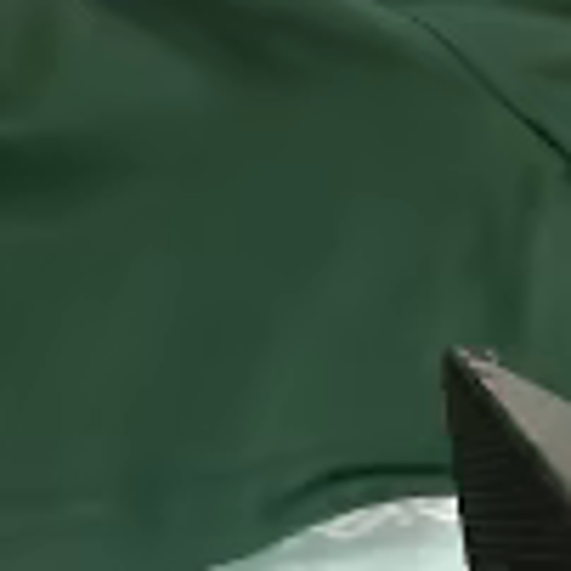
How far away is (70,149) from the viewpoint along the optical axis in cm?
31.8

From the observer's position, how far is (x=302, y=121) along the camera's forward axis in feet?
1.158

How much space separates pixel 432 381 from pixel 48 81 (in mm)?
134

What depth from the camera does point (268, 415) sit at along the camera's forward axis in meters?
0.347

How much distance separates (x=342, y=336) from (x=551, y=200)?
7.9cm

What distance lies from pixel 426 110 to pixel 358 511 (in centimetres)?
10.9

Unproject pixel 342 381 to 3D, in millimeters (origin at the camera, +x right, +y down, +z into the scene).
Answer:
(15, 25, 358)

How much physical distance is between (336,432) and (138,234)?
0.247 ft

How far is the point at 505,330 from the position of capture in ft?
1.264

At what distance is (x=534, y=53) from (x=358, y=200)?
73mm

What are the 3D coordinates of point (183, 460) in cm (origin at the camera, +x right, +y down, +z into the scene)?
(-2.5, 4.3, 33.4)

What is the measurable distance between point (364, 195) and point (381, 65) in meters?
0.035

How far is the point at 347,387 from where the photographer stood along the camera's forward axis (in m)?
0.359

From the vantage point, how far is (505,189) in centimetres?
38.4

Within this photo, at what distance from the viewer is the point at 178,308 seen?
0.335m

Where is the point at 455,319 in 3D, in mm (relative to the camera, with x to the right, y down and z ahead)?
(46, 9, 377)

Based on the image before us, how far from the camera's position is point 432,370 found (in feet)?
1.222

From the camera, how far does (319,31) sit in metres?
0.349
